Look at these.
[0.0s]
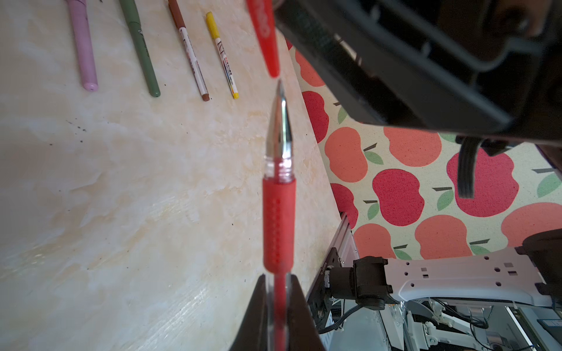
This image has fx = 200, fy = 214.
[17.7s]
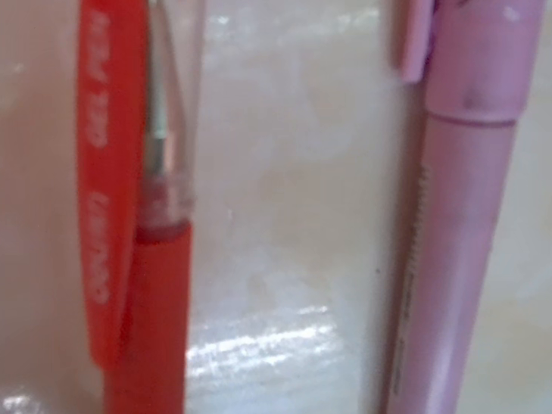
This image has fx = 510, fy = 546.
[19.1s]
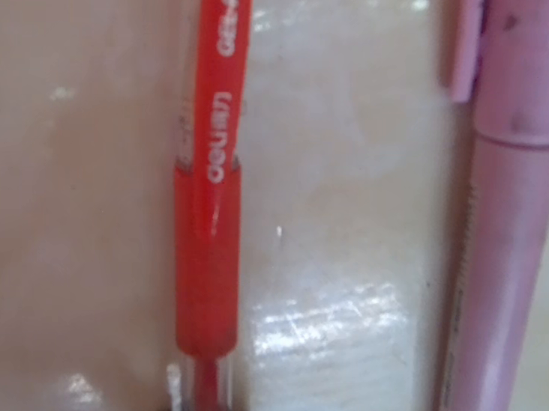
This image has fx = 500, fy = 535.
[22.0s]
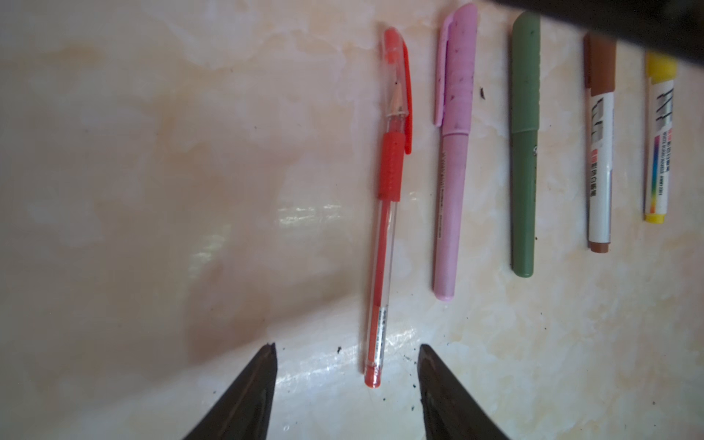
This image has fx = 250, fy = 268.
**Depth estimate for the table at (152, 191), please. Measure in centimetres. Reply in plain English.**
The table at (152, 191) has a depth from the camera of 9.1 centimetres.

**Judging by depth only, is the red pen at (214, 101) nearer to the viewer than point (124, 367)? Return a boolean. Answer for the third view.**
true

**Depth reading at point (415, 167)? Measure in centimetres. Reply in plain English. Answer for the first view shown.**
The z-distance from the camera to point (415, 167) is 61.0 centimetres.

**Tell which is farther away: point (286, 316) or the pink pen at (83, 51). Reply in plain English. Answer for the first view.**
When point (286, 316) and the pink pen at (83, 51) are compared by camera distance, the farther is the pink pen at (83, 51).

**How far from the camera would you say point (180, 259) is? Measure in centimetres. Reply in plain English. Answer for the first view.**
Seen from the camera, point (180, 259) lies at a depth of 21.8 centimetres.

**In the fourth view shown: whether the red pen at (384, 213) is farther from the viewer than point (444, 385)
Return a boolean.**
true

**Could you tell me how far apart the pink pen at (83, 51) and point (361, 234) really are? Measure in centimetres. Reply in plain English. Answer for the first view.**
The real-world distance between the pink pen at (83, 51) and point (361, 234) is approximately 81.3 centimetres.

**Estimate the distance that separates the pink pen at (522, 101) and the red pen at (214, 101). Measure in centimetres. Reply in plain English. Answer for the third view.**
The pink pen at (522, 101) and the red pen at (214, 101) sit about 4.5 centimetres from each other.

